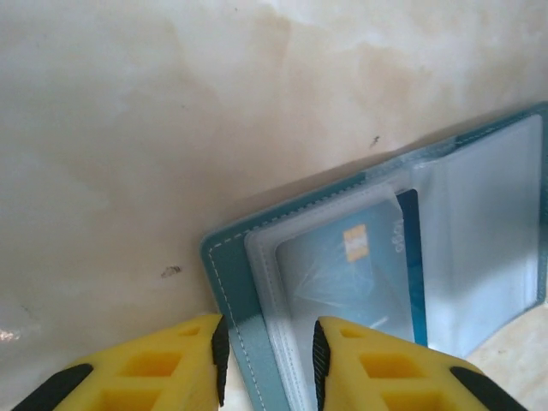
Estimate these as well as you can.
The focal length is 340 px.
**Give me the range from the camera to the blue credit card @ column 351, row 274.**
11.0 cm

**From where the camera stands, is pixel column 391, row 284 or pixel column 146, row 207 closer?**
Pixel column 146, row 207

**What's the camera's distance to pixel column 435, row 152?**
12.2 cm

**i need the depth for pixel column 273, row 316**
10.3 cm

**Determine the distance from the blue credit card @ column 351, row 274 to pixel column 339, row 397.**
4.7 cm

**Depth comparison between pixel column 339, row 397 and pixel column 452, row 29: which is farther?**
Pixel column 452, row 29

